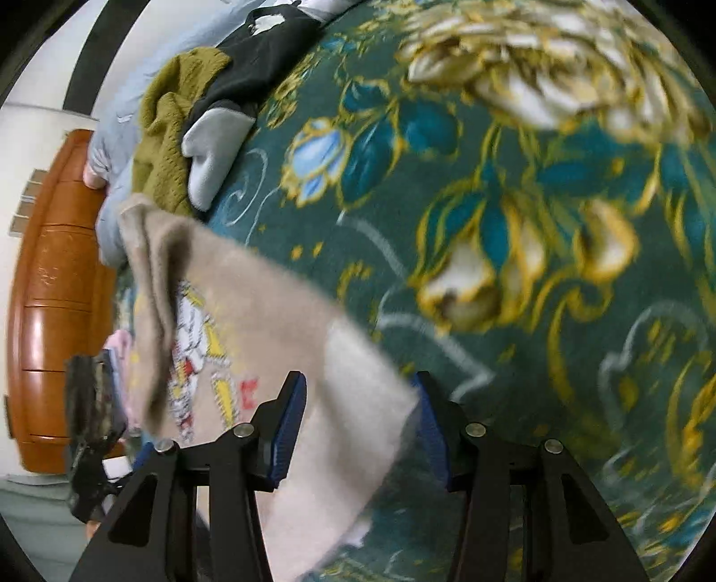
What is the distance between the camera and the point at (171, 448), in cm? 6.2 centimetres
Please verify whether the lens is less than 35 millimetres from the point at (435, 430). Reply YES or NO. NO
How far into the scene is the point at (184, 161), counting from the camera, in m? 0.233 metres
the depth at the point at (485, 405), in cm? 9.3 centimetres
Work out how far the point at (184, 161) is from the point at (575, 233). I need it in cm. 35.0 centimetres
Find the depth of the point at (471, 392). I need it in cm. 9.7 centimetres
